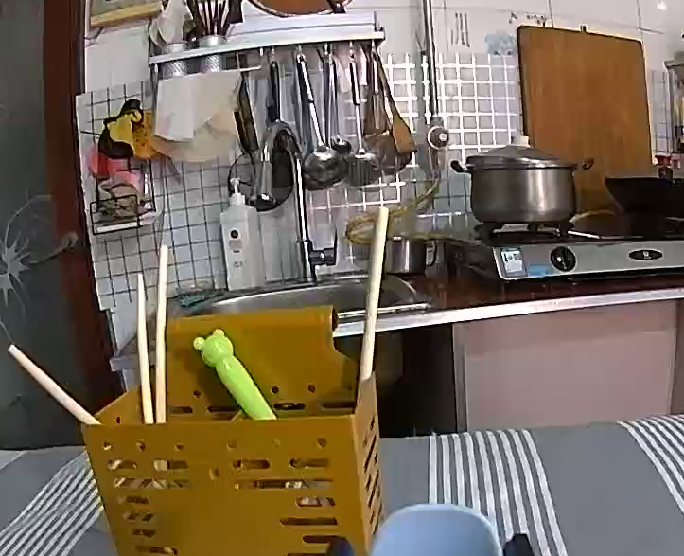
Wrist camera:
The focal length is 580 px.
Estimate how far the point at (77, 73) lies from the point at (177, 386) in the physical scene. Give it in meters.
1.39
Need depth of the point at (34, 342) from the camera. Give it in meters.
1.51
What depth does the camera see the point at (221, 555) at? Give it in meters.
0.28
